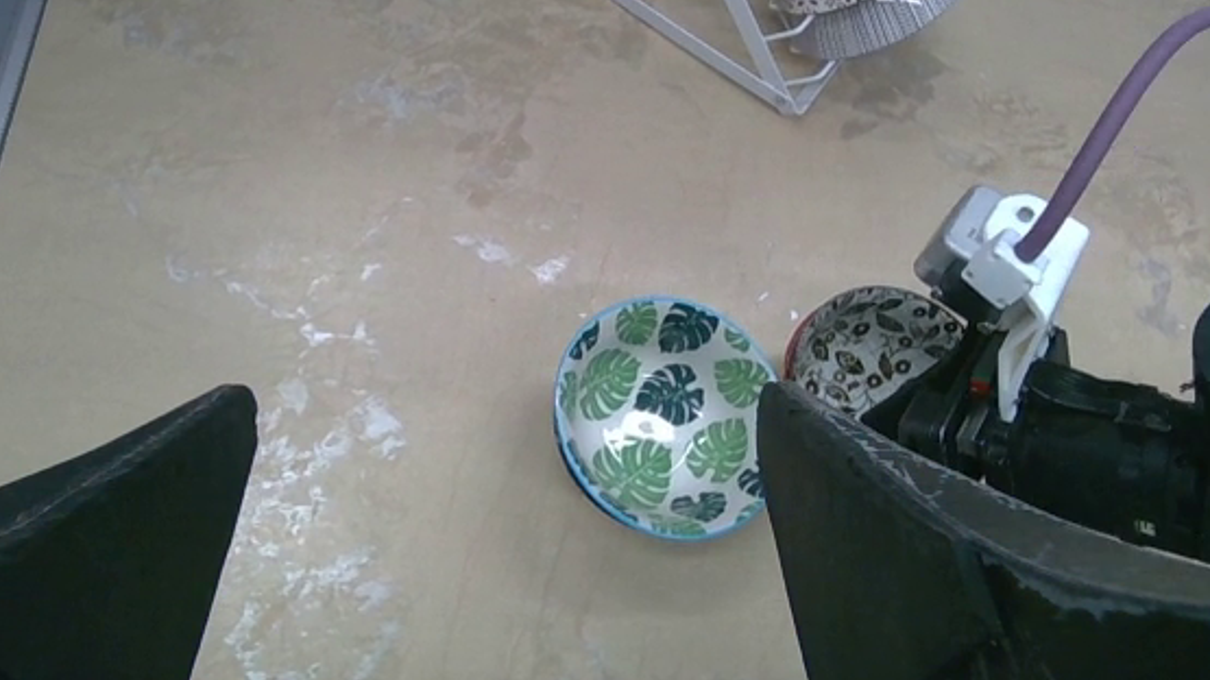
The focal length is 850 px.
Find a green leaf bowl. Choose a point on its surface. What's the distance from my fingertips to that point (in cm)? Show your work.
Where the fingertips would meet: at (504, 401), depth ≈ 14.8 cm
Green leaf bowl: at (659, 382), depth ≈ 47.3 cm
Ahead = object depth - fingertip depth = 47.3 - 14.8 = 32.5 cm
Right of the fingertips ≈ 6.8 cm
Down from the fingertips ≈ 4.4 cm
Straight-line distance = √(ahead² + right² + down²) = √(32.5² + 6.8² + 4.4²) = 33.5 cm
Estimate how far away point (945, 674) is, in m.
0.08
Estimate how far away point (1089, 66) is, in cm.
65.6
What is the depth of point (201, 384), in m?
0.46
